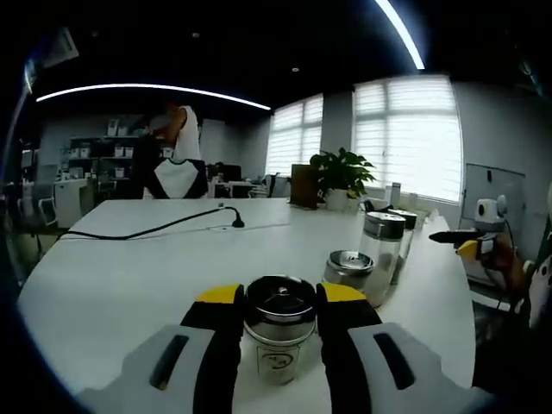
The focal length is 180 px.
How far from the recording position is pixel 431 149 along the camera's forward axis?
1.657m

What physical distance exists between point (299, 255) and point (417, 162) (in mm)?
2379

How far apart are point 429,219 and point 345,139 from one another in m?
2.118

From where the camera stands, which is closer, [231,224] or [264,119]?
[231,224]

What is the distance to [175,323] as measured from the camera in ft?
0.452

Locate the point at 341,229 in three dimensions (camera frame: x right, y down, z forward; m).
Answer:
(0.208, 0.087, 0.612)

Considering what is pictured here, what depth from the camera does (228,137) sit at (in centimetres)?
525.8

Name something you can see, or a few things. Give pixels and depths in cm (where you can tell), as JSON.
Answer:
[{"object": "glass seasoning bottle", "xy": [278, 345]}, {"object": "person", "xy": [177, 147]}, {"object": "white table", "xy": [129, 259]}, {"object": "black cable", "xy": [155, 228]}, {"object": "potted plant", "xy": [343, 172], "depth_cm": 94.2}]

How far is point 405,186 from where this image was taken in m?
2.026

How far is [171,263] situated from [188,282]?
0.224 feet

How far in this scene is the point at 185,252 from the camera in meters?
0.311

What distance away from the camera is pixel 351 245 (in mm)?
456

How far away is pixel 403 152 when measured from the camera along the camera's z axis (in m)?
2.011

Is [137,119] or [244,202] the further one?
[137,119]

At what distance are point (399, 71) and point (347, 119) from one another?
1301mm

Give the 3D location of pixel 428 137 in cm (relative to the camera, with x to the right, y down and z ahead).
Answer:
(190.5, -88.0, 167.2)

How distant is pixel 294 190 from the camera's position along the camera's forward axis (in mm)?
1125

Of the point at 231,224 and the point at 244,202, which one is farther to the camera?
the point at 244,202
